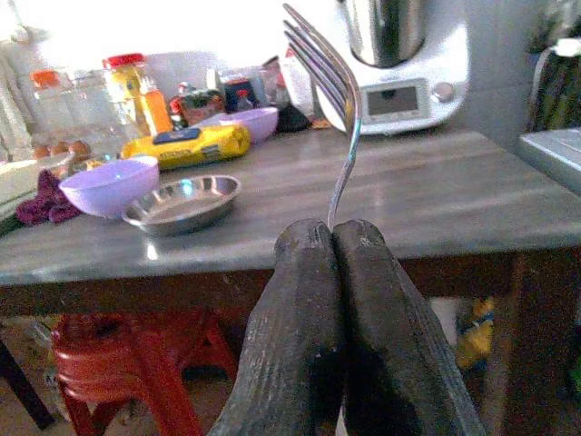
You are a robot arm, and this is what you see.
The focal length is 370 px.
Q1. So how far is the spot at 474,241 from the spot at 318,111 (mm)? No need to be exact.
A1. Looks like 659 millimetres.

Q2. Need the closer of the spot at 142,198 and the spot at 474,241 to the camera.
A2. The nearer one is the spot at 474,241.

Q3. Now find how far the spot at 296,309 is from the spot at 448,26. Answer in mm. No need to be exact.
A3. Close to 798 millimetres.

Q4. Of the spot at 318,111 and the spot at 294,210, which lies nearer to the camera?
A4. Closer: the spot at 294,210

Q5. Estimate how far from the lens the spot at 545,108 is. Answer in mm. No need to be exact.
A5. 804 millimetres, roughly.

Q6. How far into the scene is the spot at 296,309, counting from the camera (mm)? No need to be exact.
A6. Depth: 62 millimetres.

Q7. How far from the camera would you say the spot at 448,26 is (mm)? No need to be exact.
A7. Maybe 702 millimetres.

